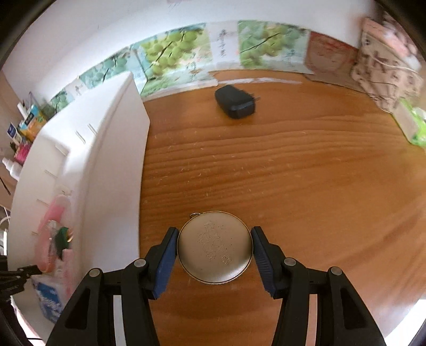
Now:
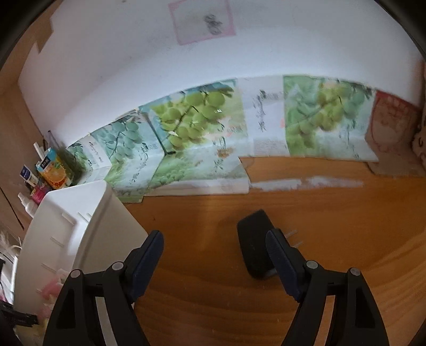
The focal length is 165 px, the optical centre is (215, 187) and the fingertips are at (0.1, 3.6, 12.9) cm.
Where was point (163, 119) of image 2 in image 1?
[148, 52]
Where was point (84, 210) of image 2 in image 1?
[85, 124]
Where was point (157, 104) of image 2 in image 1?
[145, 42]
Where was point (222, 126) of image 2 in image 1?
[193, 54]
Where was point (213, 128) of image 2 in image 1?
[187, 56]
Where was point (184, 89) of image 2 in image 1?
[168, 30]
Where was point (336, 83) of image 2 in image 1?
[276, 25]
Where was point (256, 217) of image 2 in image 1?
[225, 88]
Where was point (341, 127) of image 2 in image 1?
[283, 54]
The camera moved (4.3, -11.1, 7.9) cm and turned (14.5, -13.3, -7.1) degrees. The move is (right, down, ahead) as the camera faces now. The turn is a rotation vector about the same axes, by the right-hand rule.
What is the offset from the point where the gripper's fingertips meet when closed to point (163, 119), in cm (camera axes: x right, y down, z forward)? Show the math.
Match in image 1: (148, 52)
Lens distortion: too large to triangulate
Estimated depth ≈ 24.1 cm
Right of the camera ≈ -8.5 cm
Down from the camera ≈ -11.2 cm
Offset = (right, down, depth) - fingertips = (-8.5, -11.2, 24.1) - (0.1, 3.6, 12.9) = (-8.6, -14.8, 11.2) cm
Between the fingers? no
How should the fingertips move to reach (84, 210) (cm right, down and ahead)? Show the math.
Match in image 1: (85, 124)
Lens distortion: noticeable, but triangulation still works here
Corrected for the turn = (85, 124) rotated by (-14.5, 13.3, 7.1) degrees = (149, 163)
Disparity in x = 149 - 84 = 65 px
Pixels from centre = 149 - 215 = -66 px
Depth = (focal length * move right - pixels from centre * move ahead) / disparity = (165 * 4.3 - (-66) * 7.9) / 65 = (709.5 - (-521.4)) / 65 = 1230.9 / 65 = 18.9 cm
Right of the camera ≈ -19.9 cm
Down from the camera ≈ 3.5 cm
Offset = (right, down, depth) - fingertips = (-19.9, 3.5, 18.9) - (0.1, 3.6, 12.9) = (-20.0, -0.1, 6.0) cm
Between the fingers? no
